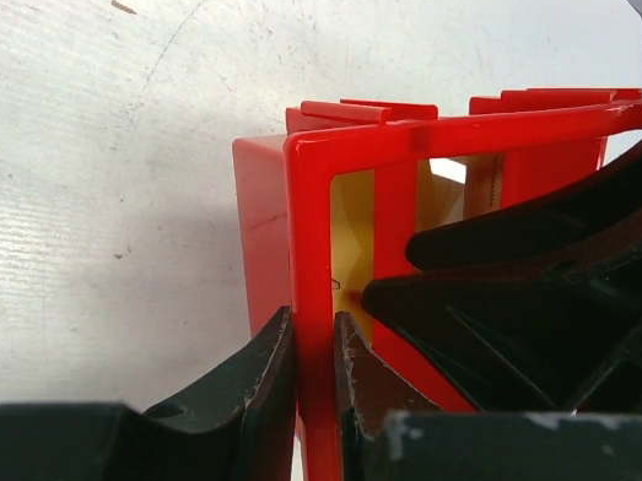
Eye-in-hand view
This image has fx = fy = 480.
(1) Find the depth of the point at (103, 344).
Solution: 0.232 m.
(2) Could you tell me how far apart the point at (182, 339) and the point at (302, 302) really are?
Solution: 0.157 m.
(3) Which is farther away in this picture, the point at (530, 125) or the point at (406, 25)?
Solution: The point at (406, 25).
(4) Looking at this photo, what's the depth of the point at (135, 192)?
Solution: 0.252 m.
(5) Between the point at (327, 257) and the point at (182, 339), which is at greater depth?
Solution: The point at (182, 339).
